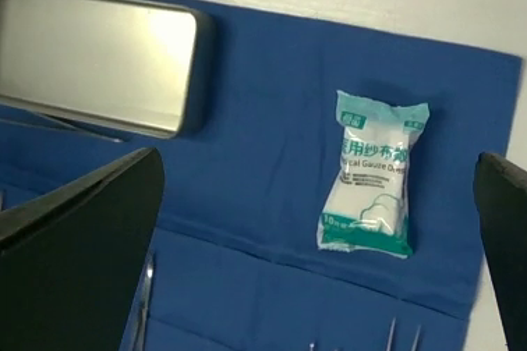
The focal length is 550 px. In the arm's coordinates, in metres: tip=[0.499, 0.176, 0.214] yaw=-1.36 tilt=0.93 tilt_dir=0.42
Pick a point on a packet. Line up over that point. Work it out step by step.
Packet: at (365, 209)
Spot straight below the gripper: (408, 134)
Gap right in the image ≈ -0.026 m
Gap up in the image ≈ -0.047 m
Image right, in the arm's axes = (cos(yaw), sin(yaw)) = (cos(-1.36), sin(-1.36)) = (0.209, -0.978)
Image up, in the arm's axes = (-sin(yaw), cos(yaw)) = (0.978, 0.209)
Move = gap right · image right + gap up · image up = -0.026 · (0.209, -0.978) + (-0.047) · (0.978, 0.209) = (-0.051, 0.016) m
Goal = tip + move = (0.499, 0.176) + (-0.051, 0.016) = (0.448, 0.192) m
Length of the move = √((-0.051)² + 0.016²) = 0.053 m
Lined up before moving (within 0.02 m)? 0.053 ≥ 0.02, so no
